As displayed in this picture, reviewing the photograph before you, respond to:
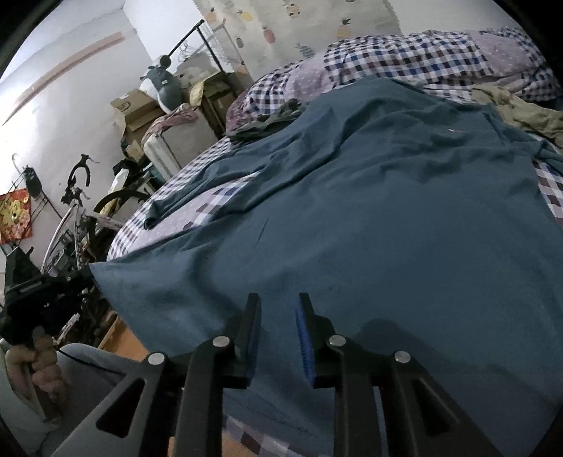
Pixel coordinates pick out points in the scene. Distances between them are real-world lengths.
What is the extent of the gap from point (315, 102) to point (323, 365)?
1.642 feet

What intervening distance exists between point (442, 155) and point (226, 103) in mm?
1492

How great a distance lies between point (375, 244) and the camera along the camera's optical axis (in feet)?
0.580

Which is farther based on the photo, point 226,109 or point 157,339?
point 226,109

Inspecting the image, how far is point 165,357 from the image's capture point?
0.220 ft

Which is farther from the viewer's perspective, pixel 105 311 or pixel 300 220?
pixel 105 311

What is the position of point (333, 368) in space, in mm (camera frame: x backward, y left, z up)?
(-69, -21, -46)

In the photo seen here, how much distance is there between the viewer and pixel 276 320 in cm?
17.6

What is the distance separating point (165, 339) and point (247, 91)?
3.712 ft

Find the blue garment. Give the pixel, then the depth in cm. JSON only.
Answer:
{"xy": [369, 218], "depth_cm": 19.8}

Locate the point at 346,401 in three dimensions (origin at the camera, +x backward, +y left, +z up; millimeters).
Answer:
(-50, -21, -47)

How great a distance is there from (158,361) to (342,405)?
0.066 m

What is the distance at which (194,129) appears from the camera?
1.203m

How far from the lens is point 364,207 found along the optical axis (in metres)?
0.209

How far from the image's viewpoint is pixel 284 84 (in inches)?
30.53

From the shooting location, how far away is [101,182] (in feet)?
4.550

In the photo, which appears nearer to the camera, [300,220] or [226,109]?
[300,220]

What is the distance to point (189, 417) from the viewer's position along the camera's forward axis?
4.2 cm
